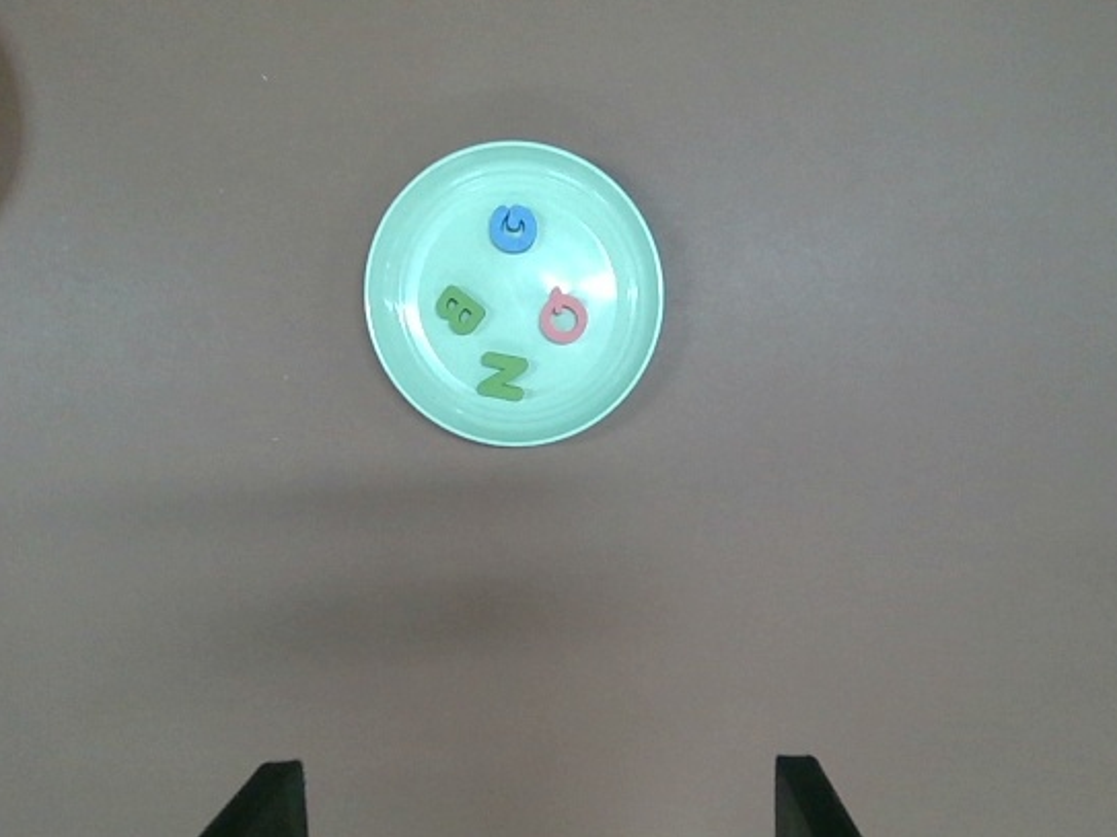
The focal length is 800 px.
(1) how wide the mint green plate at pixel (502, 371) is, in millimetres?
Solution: 196 millimetres
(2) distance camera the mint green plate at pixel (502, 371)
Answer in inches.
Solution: 21.7 inches
